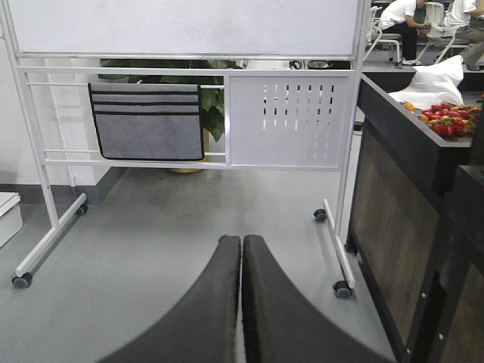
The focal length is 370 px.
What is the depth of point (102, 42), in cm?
126.9
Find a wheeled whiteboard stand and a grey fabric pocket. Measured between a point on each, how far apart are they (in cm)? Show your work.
Wheeled whiteboard stand: pixel (181, 31), depth ≈ 124.0 cm
Grey fabric pocket: pixel (147, 120), depth ≈ 137.3 cm
Gap across the image ≈ 31.2 cm
Depth gap = 137.3 − 124.0 = 13.3 cm
Distance = √(gap across the image² + depth gap²) = √(31.2² + 13.3²) = 33.9 cm
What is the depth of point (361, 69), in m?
1.247
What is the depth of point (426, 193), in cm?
89.5
